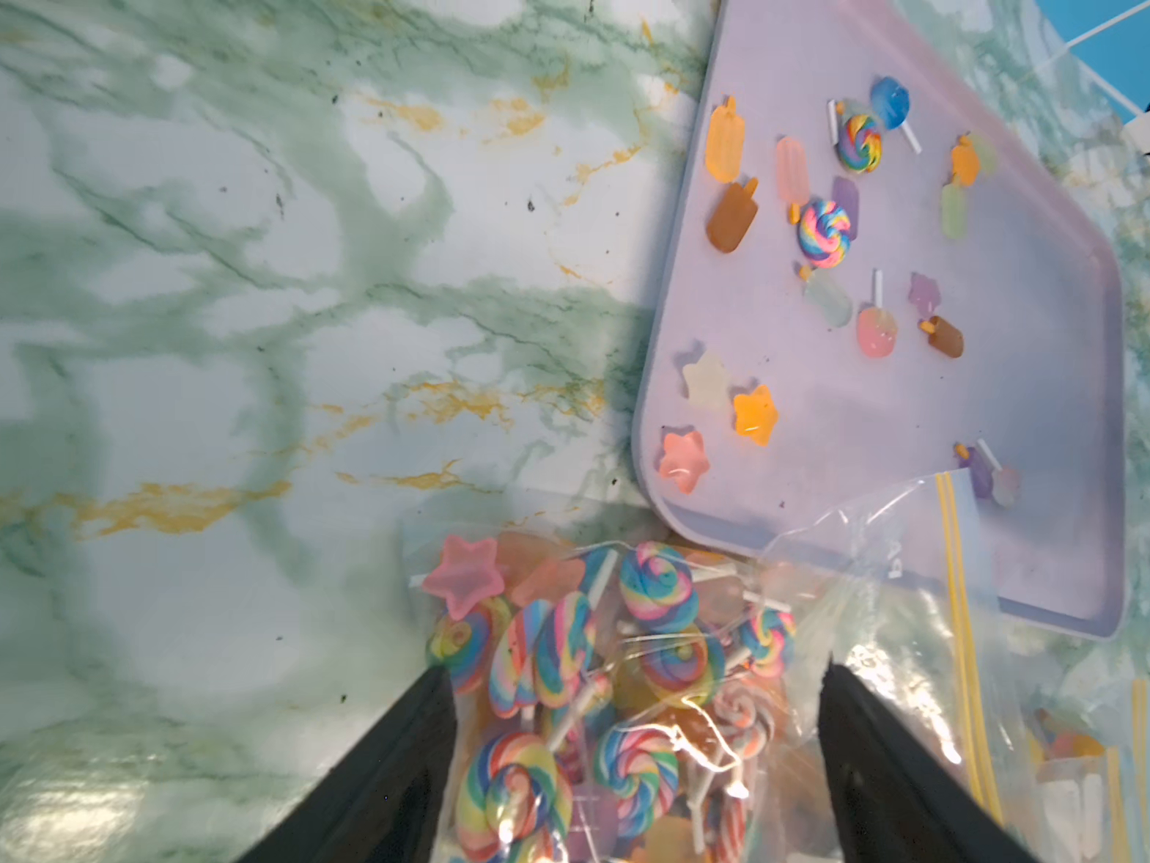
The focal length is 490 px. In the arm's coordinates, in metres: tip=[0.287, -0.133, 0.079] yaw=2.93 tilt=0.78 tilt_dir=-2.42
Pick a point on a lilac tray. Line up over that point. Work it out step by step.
Lilac tray: pixel (875, 419)
Going straight down, the gripper lands at: (543, 632)
Offset right in the picture ≈ 0.173 m
Offset up in the picture ≈ 0.066 m
Picture right, in the arm's axes = (cos(yaw), sin(yaw)) = (cos(2.93), sin(2.93)) = (-0.978, 0.210)
Picture up, in the arm's axes = (-sin(yaw), cos(yaw)) = (-0.210, -0.978)
Move = offset right * picture right + offset up * picture up = 0.173 * (-0.978, 0.210) + 0.066 * (-0.210, -0.978) = (-0.183, -0.028) m
New position = tip + move = (0.287, -0.133) + (-0.183, -0.028) = (0.104, -0.161) m
Length of the move = sqrt((-0.183)^2 + (-0.028)^2) = 0.185 m
Already lined up (within 0.02 m)? 0.185 >= 0.02, so no
